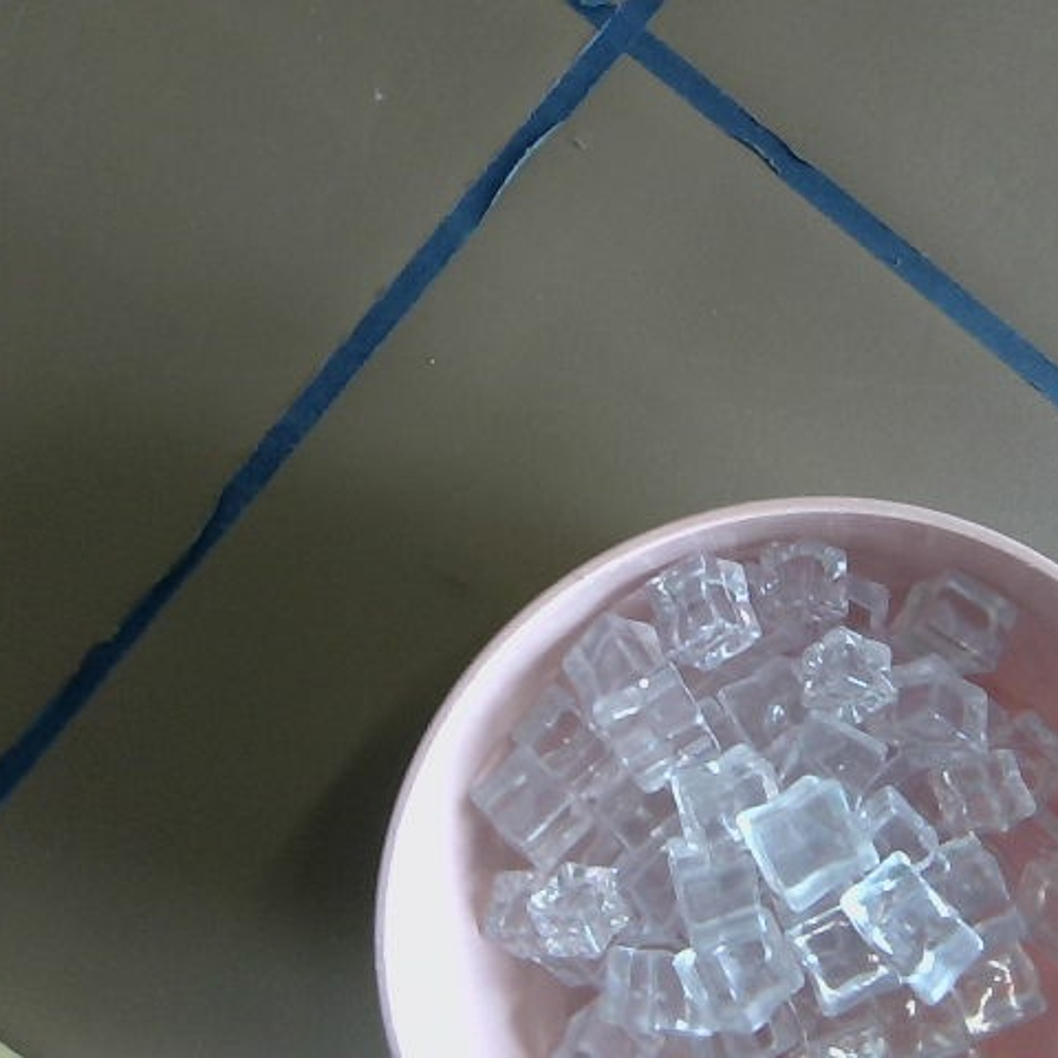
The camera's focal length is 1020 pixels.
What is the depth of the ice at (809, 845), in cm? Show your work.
True size: about 2.7 cm
Endpoints: (780, 795), (836, 890)
Apparent size = sqrt((836 - 780)^2 + (890 - 795)^2) = 110 px
Depth = focal length * true size / apparent size = 1020 * 2.7 / 110 = 25.0 cm
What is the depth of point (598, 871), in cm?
28.0
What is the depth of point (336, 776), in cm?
32.9
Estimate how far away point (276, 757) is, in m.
0.328
